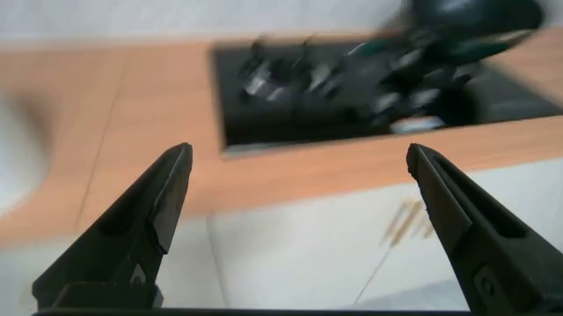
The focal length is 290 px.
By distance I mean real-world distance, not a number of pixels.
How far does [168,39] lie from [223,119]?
0.37 metres

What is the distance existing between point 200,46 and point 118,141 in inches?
14.98

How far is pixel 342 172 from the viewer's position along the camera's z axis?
1.591ft

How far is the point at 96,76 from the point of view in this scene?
2.029 feet

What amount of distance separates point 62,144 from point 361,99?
22.33 inches

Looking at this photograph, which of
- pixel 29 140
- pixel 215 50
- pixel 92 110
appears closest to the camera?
pixel 29 140

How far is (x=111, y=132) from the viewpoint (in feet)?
1.67

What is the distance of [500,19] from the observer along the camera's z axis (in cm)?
67.1

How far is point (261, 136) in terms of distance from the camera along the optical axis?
53.5 cm

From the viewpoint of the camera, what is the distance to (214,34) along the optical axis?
0.82 meters

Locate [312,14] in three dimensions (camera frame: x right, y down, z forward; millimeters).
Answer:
(99, -423, 848)

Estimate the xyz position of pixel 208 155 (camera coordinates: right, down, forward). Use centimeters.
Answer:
(-12.2, -0.2, 49.1)

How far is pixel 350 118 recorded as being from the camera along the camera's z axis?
1.909 feet

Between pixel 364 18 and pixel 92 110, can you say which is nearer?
pixel 92 110

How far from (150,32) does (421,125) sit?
28.45 inches

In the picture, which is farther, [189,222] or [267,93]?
[267,93]

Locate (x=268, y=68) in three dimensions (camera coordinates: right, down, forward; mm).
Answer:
(-25, -207, 676)

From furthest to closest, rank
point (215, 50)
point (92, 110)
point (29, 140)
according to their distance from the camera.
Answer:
point (215, 50)
point (92, 110)
point (29, 140)

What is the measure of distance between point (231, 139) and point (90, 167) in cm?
22.9

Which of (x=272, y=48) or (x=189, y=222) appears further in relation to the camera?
(x=272, y=48)

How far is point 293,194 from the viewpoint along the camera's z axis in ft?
1.48

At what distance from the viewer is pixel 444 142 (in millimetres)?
532

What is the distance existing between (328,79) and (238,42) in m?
0.30
